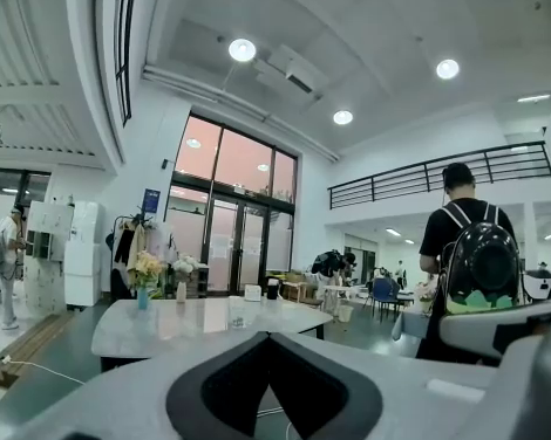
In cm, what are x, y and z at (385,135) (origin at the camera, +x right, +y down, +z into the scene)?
(336.9, -271.1, 487.3)

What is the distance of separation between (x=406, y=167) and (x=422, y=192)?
2.692 feet

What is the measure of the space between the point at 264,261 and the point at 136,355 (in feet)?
14.29

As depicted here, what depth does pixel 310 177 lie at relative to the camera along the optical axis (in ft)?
19.04

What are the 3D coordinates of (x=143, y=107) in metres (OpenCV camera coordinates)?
(-2.823, -2.585, 3.059)

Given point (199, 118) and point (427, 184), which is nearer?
point (427, 184)

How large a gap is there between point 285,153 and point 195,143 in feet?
9.45

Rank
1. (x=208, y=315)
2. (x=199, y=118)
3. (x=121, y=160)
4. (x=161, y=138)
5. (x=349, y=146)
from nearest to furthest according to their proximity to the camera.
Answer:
(x=208, y=315) → (x=121, y=160) → (x=161, y=138) → (x=199, y=118) → (x=349, y=146)

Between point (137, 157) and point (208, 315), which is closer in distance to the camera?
point (208, 315)

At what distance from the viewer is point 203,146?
4111mm

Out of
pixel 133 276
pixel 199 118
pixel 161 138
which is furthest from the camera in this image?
pixel 199 118

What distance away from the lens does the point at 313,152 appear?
609.2 centimetres

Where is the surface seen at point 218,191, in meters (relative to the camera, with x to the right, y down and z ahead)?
(-1.350, -0.706, 4.137)

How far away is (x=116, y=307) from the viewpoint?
629mm

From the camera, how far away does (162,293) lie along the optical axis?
2851mm

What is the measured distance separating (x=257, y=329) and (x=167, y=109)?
186.00 inches

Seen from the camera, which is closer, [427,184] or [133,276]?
[133,276]

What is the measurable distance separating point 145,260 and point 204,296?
3.20m

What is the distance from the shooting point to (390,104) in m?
4.03

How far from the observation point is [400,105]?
3934 millimetres

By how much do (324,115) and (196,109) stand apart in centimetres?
362.9

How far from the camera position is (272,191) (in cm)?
520.8

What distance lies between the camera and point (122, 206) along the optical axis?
105.52 inches
